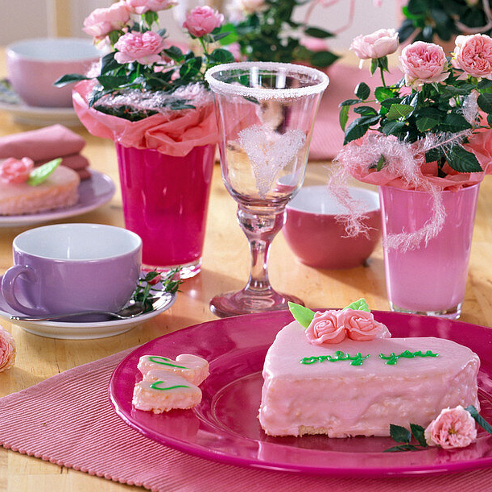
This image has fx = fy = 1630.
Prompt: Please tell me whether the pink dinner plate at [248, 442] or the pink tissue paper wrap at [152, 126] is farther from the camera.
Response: pink tissue paper wrap

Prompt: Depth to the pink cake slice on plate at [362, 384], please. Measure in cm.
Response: 102.2

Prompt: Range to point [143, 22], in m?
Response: 1.271

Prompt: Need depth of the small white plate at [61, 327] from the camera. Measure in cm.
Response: 114.7

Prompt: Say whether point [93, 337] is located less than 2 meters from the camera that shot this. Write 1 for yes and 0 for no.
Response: 1

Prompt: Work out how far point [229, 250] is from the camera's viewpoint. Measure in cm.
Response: 137.0

